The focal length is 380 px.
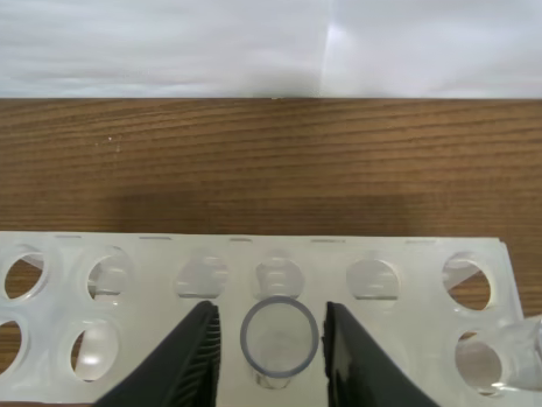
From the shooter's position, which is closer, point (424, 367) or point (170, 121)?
point (424, 367)

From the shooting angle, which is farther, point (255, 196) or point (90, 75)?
point (90, 75)

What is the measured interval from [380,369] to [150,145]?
9.17 inches

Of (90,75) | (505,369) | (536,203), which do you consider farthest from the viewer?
(90,75)

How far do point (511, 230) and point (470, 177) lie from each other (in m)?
0.040

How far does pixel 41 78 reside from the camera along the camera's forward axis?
271 millimetres

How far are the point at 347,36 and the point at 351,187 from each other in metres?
0.091

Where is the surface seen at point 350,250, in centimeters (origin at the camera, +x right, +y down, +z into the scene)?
(2.7, 1.6, 12.9)

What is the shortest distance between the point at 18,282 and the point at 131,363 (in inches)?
2.12

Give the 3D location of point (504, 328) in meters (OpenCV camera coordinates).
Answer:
(0.072, 0.038, 0.116)

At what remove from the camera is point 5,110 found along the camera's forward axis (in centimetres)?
28.4

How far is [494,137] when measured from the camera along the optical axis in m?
0.259

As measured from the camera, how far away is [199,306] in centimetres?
9.4

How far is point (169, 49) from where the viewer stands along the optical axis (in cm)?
24.3

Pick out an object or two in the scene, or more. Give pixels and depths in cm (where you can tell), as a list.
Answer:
- upright clear test tube (280, 342)
- white rack (237, 280): 12.6 cm

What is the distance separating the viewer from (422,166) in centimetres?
25.1

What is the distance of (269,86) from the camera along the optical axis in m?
0.269

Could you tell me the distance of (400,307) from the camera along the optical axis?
12.2cm
